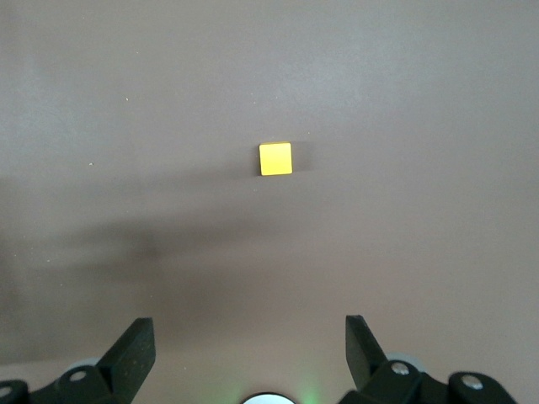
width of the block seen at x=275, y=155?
About 5cm, judging by the image.
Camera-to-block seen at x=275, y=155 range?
It's about 55cm away.
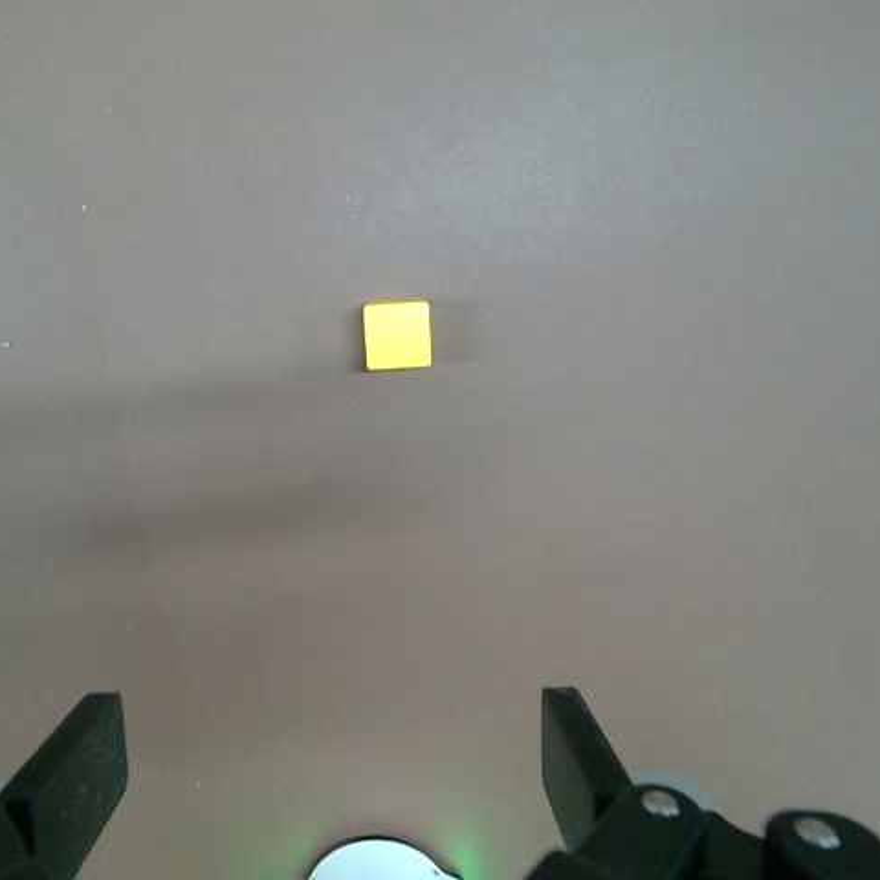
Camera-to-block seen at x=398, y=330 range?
It's about 56cm away.
